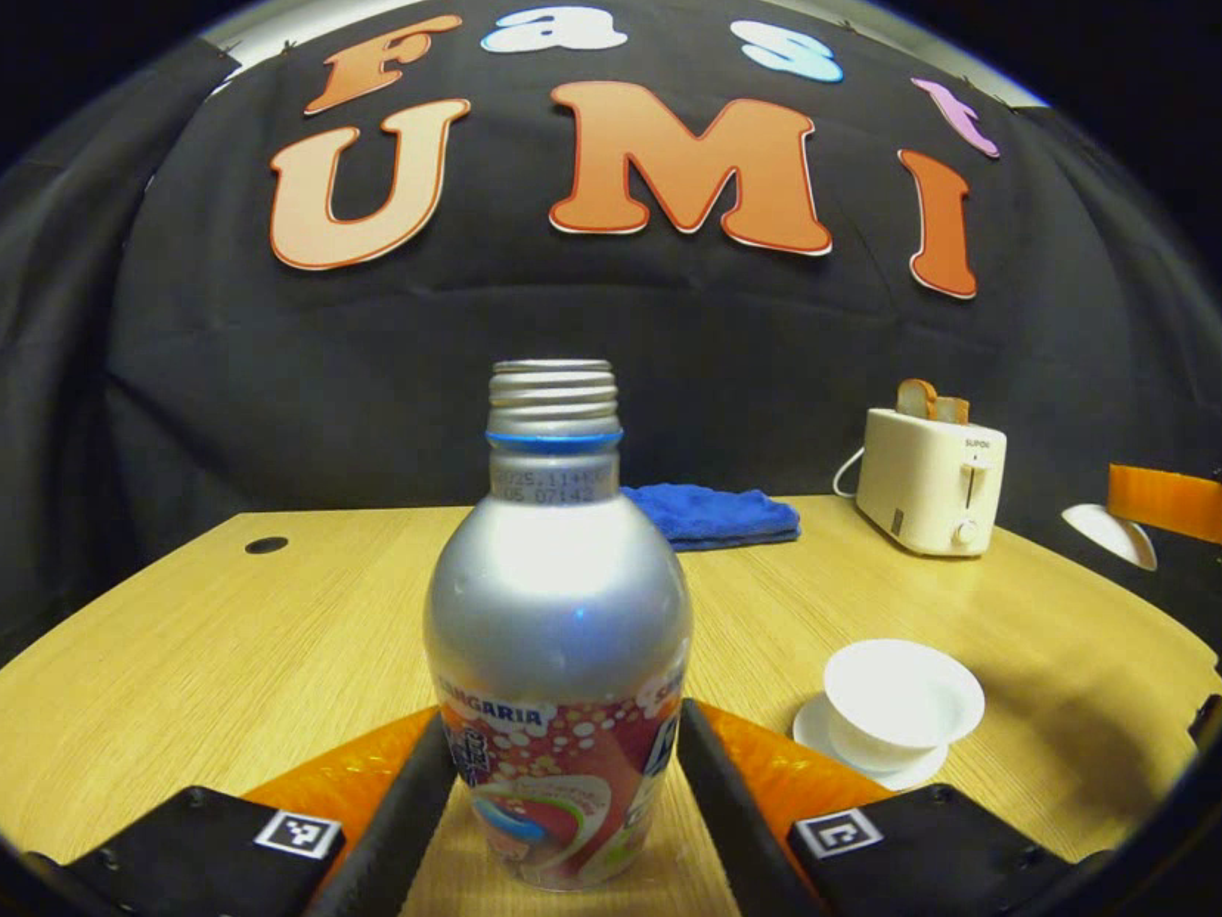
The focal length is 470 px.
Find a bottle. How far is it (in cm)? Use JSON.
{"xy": [557, 641], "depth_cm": 9.0}
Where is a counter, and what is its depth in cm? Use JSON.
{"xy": [235, 654], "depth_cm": 30.7}
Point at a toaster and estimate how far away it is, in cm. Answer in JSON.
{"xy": [929, 479], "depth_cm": 44.7}
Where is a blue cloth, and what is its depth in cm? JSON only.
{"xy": [713, 514], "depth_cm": 55.8}
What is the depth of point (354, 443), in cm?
62.9
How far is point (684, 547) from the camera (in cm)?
53.1
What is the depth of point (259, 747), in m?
0.22
